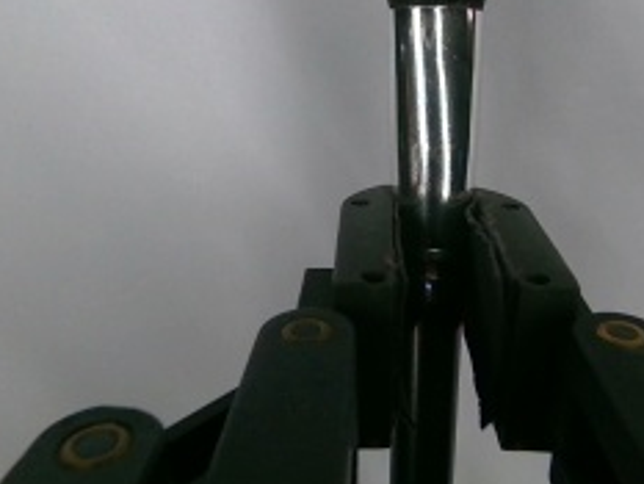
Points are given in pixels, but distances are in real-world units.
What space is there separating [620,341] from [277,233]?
0.09 metres

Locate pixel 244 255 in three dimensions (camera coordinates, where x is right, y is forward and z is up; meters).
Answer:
(-0.019, 0.150, -0.003)

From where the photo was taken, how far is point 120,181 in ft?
0.48

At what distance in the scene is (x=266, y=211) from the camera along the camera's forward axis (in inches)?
5.80

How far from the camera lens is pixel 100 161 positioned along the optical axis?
0.15 meters

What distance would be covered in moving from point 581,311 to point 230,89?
9.7 centimetres

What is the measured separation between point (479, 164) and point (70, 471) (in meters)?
0.11

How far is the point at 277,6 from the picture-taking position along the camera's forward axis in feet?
0.45

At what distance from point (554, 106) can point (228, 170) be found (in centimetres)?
8.0

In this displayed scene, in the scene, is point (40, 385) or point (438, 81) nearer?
point (438, 81)

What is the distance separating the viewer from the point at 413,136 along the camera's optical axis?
0.278 feet

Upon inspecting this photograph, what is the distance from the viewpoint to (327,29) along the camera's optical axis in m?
0.14

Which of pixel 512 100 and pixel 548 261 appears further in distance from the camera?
pixel 512 100

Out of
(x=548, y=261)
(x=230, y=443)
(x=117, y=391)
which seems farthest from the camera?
(x=117, y=391)

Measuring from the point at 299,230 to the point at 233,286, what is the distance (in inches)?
0.86

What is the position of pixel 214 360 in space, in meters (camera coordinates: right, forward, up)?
(-0.027, 0.157, -0.030)

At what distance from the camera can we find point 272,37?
0.452 ft

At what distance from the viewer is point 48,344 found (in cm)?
15.7

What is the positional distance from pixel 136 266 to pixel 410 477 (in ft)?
0.29

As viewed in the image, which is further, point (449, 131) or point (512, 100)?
point (512, 100)

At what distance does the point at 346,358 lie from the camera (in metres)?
0.07

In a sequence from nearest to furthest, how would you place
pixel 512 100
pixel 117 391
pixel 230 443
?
pixel 230 443, pixel 512 100, pixel 117 391

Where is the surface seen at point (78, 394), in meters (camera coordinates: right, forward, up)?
(-0.062, 0.161, -0.039)
